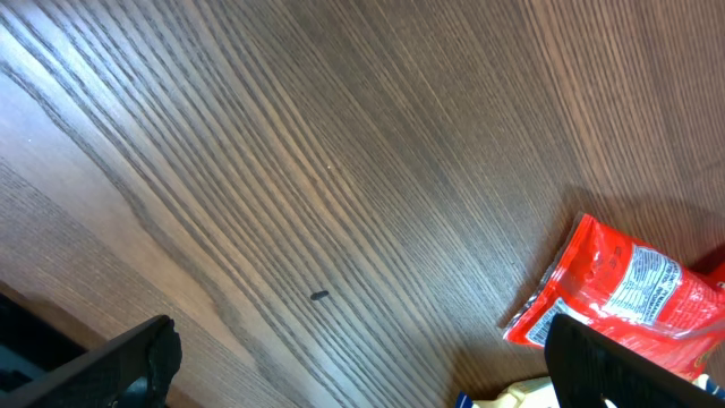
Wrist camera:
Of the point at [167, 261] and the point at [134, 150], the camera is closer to the point at [134, 150].
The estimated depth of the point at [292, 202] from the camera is 8.6 inches.
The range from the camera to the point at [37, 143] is 7.7 inches.
